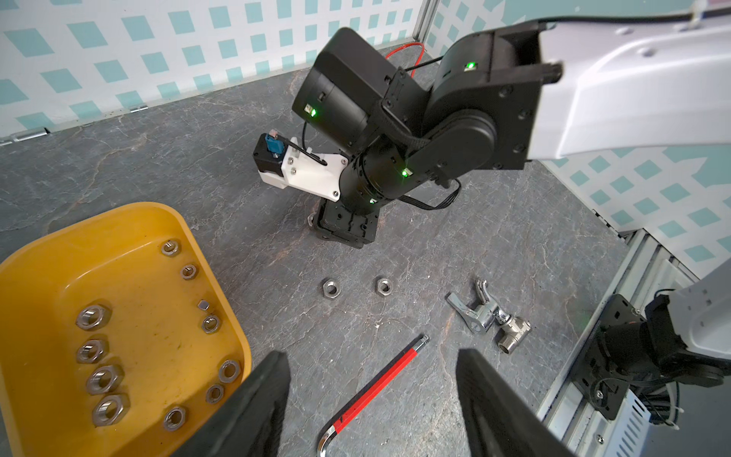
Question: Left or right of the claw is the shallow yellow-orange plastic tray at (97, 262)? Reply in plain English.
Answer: To grasp the shallow yellow-orange plastic tray, the jaws have to slide left.

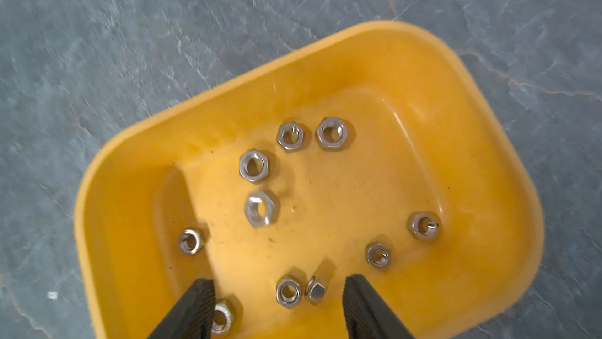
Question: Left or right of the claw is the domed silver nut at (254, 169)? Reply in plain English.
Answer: To grasp the domed silver nut at (254, 169), the jaws have to slide left.

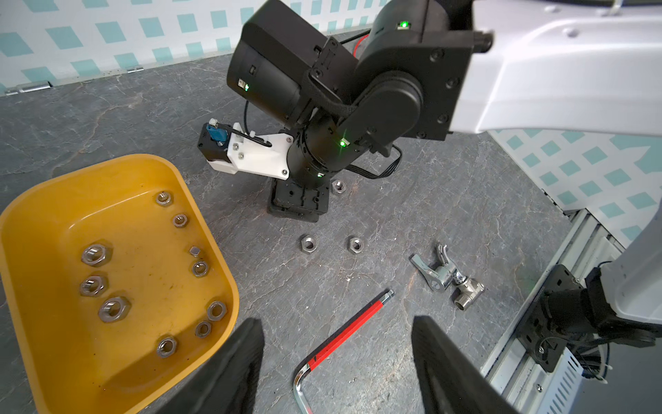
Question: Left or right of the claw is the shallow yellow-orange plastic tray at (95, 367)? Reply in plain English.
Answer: To grasp the shallow yellow-orange plastic tray, the jaws have to slide left.

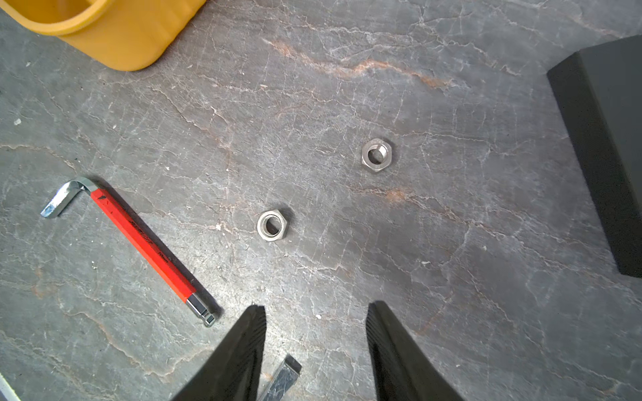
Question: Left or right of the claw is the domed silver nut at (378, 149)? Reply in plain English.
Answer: To grasp the domed silver nut at (378, 149), the jaws have to slide right.

